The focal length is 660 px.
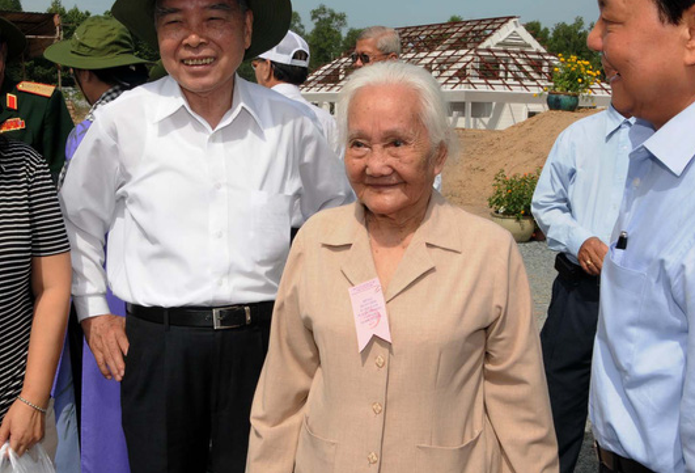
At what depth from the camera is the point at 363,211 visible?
1.94 metres

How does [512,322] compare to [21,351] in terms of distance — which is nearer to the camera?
[512,322]

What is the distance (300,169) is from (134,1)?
895 mm

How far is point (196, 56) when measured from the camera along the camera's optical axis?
2297 millimetres

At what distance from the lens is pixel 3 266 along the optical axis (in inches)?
78.2

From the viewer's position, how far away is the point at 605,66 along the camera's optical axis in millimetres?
1738

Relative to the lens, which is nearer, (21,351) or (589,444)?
(21,351)

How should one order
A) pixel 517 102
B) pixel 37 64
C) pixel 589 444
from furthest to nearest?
pixel 37 64
pixel 517 102
pixel 589 444

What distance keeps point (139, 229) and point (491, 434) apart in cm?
136

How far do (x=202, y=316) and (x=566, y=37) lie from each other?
66.0 metres

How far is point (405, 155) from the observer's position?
1787 mm

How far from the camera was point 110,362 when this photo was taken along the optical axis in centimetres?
239

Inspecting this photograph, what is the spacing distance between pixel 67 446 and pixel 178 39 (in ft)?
7.33

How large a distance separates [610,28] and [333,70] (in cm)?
3062

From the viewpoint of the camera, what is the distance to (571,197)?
355cm

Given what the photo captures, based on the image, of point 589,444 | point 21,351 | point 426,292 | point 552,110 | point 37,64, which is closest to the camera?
point 426,292

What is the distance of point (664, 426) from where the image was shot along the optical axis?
147 centimetres

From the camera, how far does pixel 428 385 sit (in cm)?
172

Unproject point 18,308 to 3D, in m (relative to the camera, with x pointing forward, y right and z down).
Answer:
(2.08, -1.06, 0.23)

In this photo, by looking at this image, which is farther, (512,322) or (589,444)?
(589,444)

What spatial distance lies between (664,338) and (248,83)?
171 centimetres

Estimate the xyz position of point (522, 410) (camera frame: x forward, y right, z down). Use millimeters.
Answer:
(1831, 472, 469)

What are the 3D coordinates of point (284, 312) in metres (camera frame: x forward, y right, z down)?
(1.90, -0.18, 0.22)
